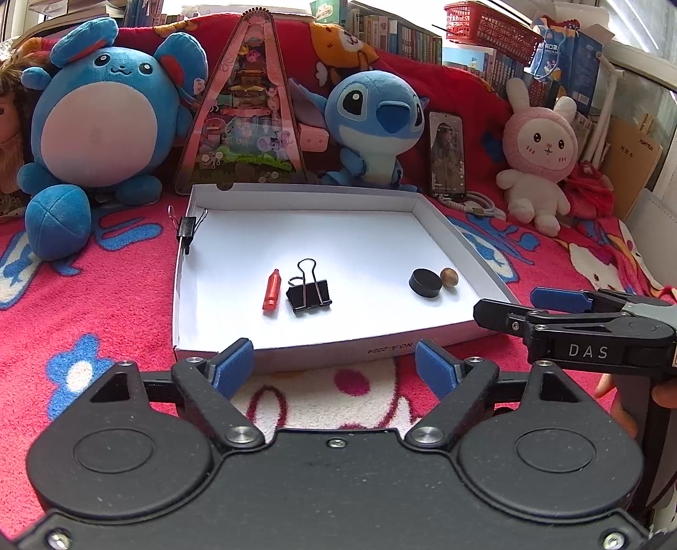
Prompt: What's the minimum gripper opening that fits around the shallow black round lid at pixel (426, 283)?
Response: 32 mm

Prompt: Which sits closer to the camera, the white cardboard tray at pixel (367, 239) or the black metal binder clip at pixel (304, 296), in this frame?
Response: The black metal binder clip

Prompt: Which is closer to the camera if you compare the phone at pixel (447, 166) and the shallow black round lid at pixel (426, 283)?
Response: The shallow black round lid

